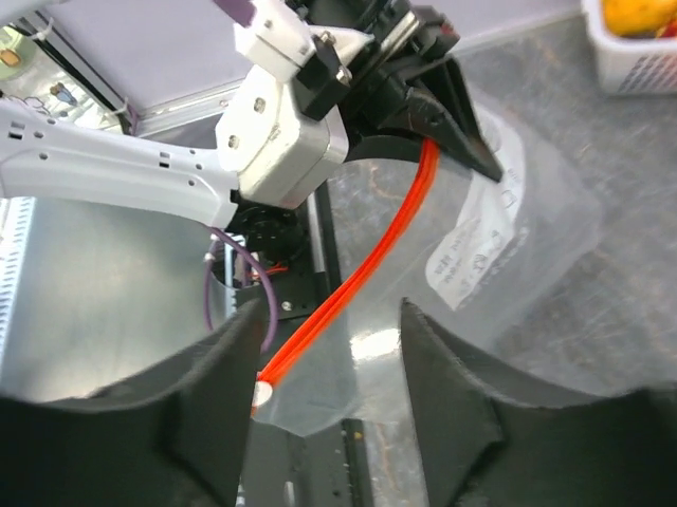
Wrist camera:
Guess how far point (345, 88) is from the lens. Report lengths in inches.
5.4 in
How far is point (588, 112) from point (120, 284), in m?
0.649 m
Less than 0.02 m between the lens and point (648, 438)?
Nope
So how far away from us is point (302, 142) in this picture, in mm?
138 mm
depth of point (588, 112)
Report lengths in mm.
499 mm
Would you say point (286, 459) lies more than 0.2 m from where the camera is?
Yep
